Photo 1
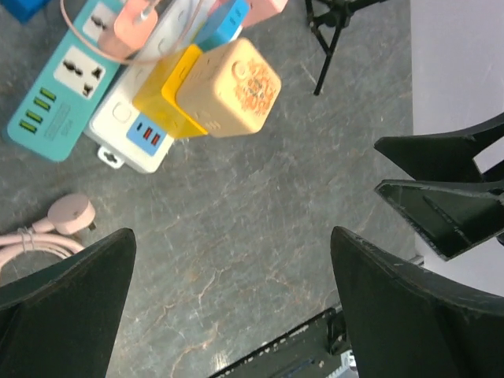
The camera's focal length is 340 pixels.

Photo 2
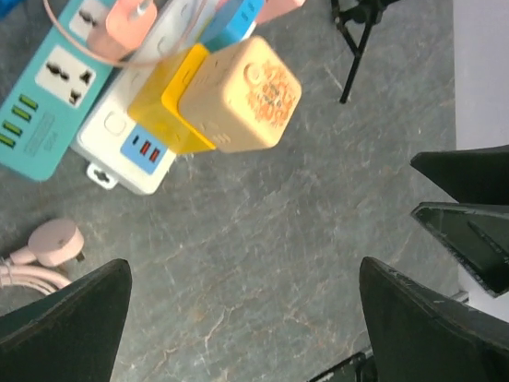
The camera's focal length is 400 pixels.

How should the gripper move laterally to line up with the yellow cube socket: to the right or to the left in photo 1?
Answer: left
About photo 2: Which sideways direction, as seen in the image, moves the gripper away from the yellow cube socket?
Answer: right
